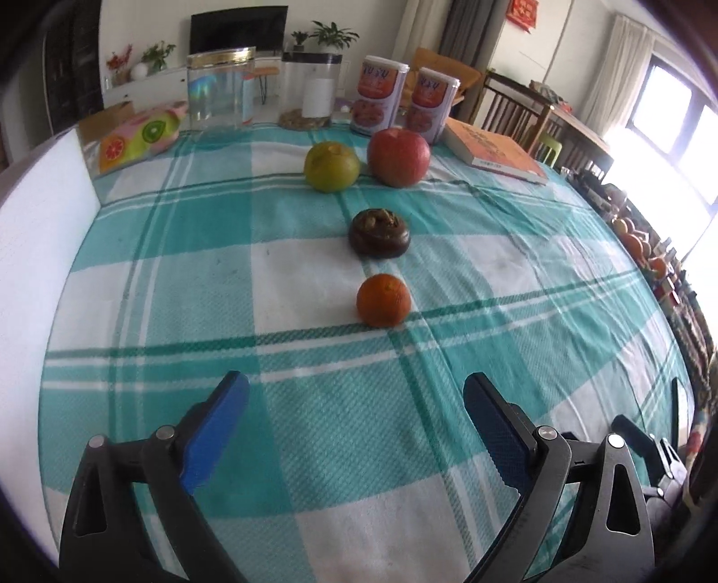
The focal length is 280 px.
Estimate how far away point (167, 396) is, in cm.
11.8
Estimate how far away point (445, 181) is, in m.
0.306
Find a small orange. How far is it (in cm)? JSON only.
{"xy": [382, 298], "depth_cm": 15.5}
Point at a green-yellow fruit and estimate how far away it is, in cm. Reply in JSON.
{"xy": [332, 164], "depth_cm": 21.6}
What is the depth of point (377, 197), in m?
0.254
